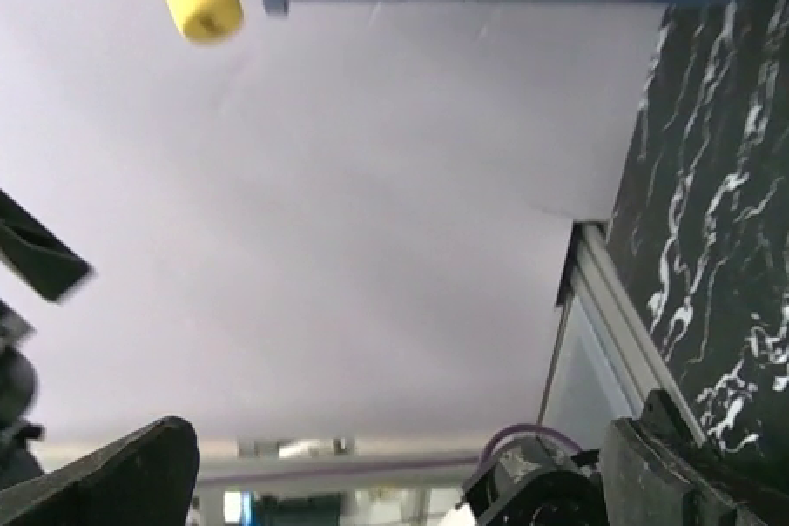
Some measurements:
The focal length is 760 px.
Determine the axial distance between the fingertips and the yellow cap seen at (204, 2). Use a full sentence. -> Projected onto the approach axis, the distance from the fingertips to the yellow cap seen at (204, 2) comes to 24.5 cm.
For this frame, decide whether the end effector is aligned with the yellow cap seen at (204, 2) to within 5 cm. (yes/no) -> No
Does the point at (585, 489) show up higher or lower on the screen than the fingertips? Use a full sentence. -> The point at (585, 489) is lower in the image.
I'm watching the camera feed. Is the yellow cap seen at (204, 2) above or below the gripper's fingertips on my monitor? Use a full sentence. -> In the image, the yellow cap seen at (204, 2) is above the gripper's fingertips.
